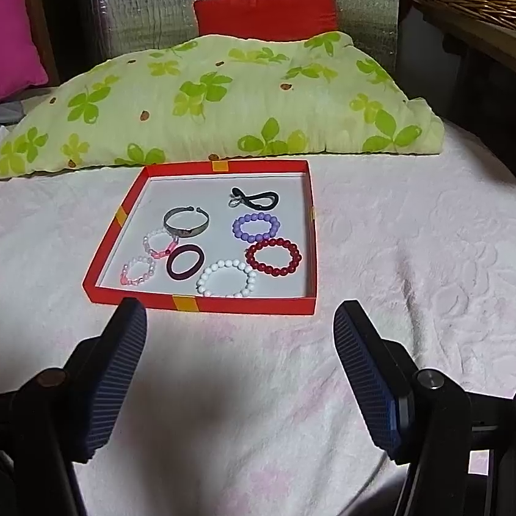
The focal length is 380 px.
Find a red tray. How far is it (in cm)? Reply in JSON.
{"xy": [200, 305], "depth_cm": 39.5}
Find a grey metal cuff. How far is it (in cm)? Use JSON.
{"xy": [187, 222], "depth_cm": 52.2}
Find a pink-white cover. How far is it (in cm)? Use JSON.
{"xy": [413, 295], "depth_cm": 39.0}
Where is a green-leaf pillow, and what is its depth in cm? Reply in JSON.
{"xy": [218, 105], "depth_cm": 64.1}
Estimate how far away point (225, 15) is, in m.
1.00
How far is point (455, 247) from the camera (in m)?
0.45
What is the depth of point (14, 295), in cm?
43.7
